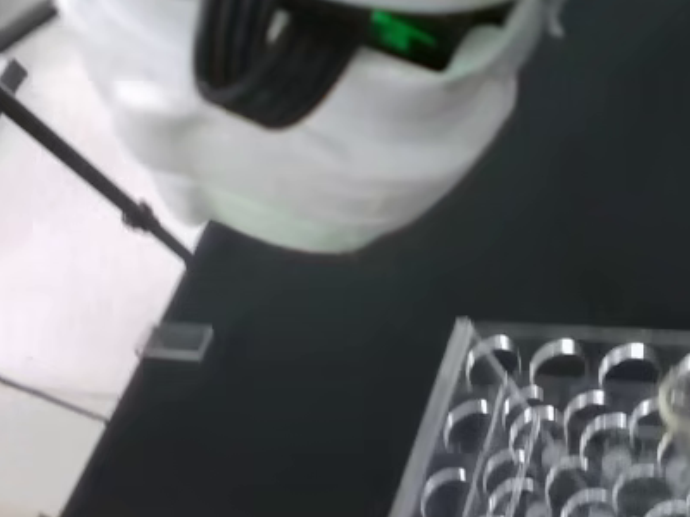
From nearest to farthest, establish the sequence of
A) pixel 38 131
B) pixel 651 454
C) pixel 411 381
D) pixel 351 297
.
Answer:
pixel 651 454 < pixel 411 381 < pixel 351 297 < pixel 38 131

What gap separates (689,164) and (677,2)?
10.6 centimetres

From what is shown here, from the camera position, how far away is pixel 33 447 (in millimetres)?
1751

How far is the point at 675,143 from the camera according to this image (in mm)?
467

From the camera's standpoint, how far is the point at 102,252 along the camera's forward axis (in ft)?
6.407

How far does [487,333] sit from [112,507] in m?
0.229

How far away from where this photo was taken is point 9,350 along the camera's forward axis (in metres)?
1.912

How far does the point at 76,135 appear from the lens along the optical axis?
2.258 meters

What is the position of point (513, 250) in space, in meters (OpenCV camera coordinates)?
(0.076, -0.004, 0.476)

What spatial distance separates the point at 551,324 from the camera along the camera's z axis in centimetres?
44.2

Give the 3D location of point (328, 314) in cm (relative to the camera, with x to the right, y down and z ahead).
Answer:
(-0.8, 2.7, 51.0)

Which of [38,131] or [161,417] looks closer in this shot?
[161,417]

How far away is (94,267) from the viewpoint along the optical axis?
193.6 cm

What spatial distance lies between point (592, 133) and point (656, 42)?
59 millimetres

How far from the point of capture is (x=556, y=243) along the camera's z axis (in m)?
0.466

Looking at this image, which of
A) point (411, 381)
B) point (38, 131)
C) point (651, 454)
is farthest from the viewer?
point (38, 131)

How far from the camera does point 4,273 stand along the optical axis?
2073mm

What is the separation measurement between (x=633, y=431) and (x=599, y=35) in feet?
0.761

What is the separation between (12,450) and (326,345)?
1414 mm

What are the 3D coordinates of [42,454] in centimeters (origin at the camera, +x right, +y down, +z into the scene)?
(-49.3, 32.0, 173.3)

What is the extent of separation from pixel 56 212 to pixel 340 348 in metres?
1.717

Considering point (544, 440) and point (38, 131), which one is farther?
point (38, 131)

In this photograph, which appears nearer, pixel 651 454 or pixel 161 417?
pixel 651 454
